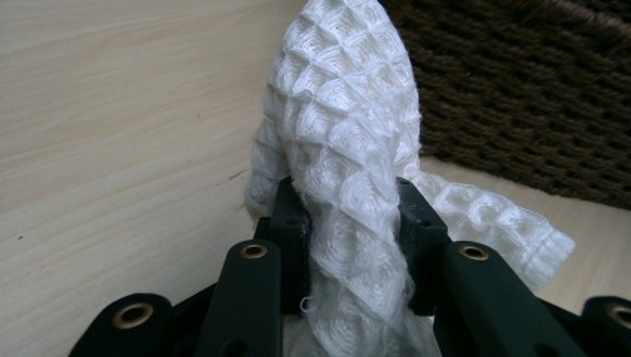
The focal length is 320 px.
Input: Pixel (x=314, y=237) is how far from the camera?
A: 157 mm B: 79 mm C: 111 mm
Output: B
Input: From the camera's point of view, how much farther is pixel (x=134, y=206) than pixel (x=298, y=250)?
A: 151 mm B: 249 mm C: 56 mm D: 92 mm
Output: D
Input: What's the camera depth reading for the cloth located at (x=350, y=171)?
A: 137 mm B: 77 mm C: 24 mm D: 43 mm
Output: B
